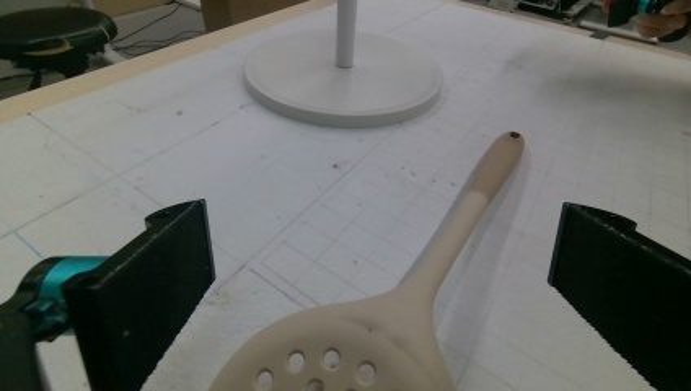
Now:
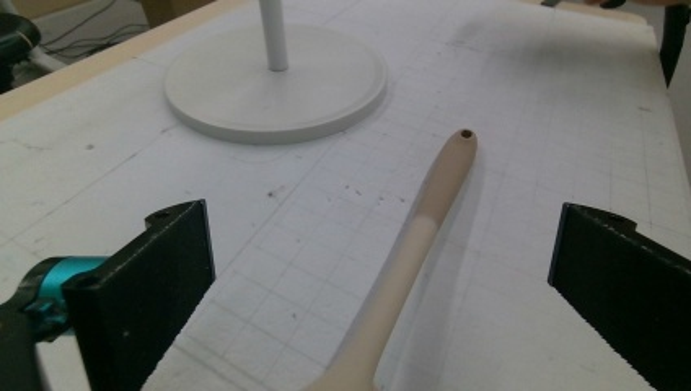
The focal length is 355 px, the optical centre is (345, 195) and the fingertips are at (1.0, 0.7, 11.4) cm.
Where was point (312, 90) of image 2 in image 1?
[374, 86]
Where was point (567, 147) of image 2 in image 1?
[610, 158]
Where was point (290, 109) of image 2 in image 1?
[355, 100]
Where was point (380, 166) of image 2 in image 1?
[433, 155]
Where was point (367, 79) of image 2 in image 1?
[424, 82]
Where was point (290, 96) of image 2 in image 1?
[354, 89]
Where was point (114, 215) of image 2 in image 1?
[200, 168]
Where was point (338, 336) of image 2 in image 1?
[393, 282]
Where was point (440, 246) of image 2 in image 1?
[487, 224]
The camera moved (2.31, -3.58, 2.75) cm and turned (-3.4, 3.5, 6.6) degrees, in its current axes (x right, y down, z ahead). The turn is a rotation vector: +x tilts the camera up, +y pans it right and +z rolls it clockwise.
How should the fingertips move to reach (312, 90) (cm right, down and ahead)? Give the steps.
In image 1: (374, 86)
Lens distortion: small
With the camera's turn undone = (374, 86) rotated by (3.4, -3.5, -6.6) degrees = (338, 61)
Shift in y = 61 - 90 = -29 px
Pixels from centre = 61 - 195 = -134 px
Depth = (focal length * move down - pixels from centre * move ahead) / shift = (355 * (-3.58) - (-134) * 2.75) / (-29) = (-1270.9 - (-368.5)) / (-29) = -902.4 / (-29) = 31.1 cm
Right of the camera = (x - centre x) * depth / focal length = (312 - 345) * 31.1 / 355 = -2.9 cm
Down from the camera = (y - centre y) * depth / focal length = (90 - 195) * 31.1 / 355 = -9.2 cm
Offset = (right, down, depth) - fingertips = (-2.9, -9.2, 31.1) - (1.0, 0.7, 11.4) = (-3.9, -9.9, 19.7) cm
Between the fingers? no
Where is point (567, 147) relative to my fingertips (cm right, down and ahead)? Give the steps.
In image 1: (610, 158)
Lens distortion: small
With the camera's turn undone = (610, 158) rotated by (3.4, -3.5, -6.6) degrees = (573, 110)
Shift in y = 110 - 147 = -37 px
Pixels from centre = 110 - 195 = -85 px
Depth = (focal length * move down - pixels from centre * move ahead) / shift = (355 * (-3.58) - (-85) * 2.75) / (-37) = (-1270.9 - (-233.75)) / (-37) = -1037.15 / (-37) = 28.0 cm
Right of the camera: about 17.7 cm
Down from the camera: about -3.9 cm
Offset = (right, down, depth) - fingertips = (17.7, -3.9, 28.0) - (1.0, 0.7, 11.4) = (16.7, -4.6, 16.6) cm
Between the fingers? no
